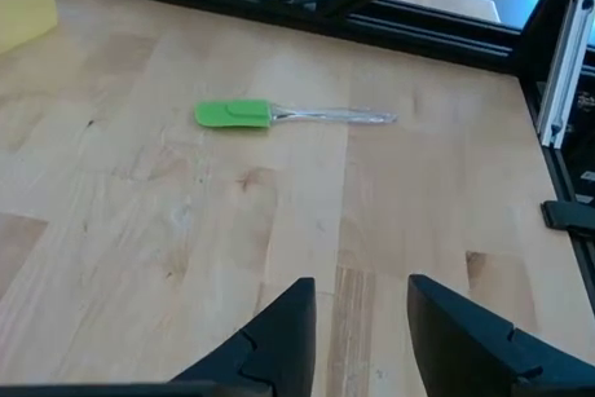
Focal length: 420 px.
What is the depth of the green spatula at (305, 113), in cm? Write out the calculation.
Real span ≈ 17.1 cm
Edge pixels: (195, 113), (388, 113)
Span in the image = 388 - 195 = 193 px
Distance from the camera = focal length × real span / span in the image = 420 × 17.1 / 193 = 37.2 cm
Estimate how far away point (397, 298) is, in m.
0.274
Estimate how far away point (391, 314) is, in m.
0.266
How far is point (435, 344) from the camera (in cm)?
8.6
